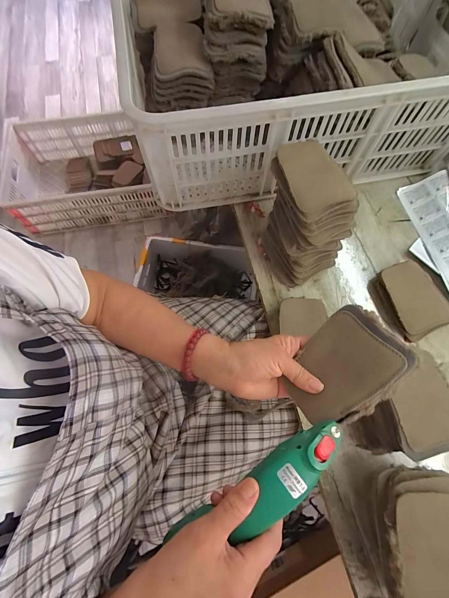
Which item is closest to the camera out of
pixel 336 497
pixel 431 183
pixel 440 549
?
pixel 440 549

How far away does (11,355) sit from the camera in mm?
210

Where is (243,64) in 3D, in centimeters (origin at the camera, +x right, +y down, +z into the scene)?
(3.3, -39.7, 47.4)

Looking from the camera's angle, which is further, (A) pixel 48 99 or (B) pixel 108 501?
(A) pixel 48 99

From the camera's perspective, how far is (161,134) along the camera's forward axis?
38.4 centimetres

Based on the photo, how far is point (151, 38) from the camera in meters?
0.523

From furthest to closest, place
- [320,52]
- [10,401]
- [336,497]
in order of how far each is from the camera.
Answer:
[320,52] → [336,497] → [10,401]

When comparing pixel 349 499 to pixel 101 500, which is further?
pixel 349 499

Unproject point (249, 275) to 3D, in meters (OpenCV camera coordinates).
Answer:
(0.097, -0.091, 1.075)

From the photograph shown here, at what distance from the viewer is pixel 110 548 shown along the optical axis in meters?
0.246

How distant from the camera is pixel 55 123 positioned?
1231mm

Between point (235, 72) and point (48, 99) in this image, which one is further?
point (48, 99)

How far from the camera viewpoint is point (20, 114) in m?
1.624

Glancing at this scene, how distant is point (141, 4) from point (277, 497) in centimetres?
81.4

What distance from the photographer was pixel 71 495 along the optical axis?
0.214m

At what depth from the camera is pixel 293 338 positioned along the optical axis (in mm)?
340

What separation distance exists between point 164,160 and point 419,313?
0.473 m

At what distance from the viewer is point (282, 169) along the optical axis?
0.380m

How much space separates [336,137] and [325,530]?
990mm

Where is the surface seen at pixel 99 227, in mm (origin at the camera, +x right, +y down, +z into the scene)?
(-531, -304, 1190)

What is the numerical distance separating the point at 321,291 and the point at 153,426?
0.345 meters

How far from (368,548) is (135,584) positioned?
313 millimetres

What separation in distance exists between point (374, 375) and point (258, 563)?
0.192 meters
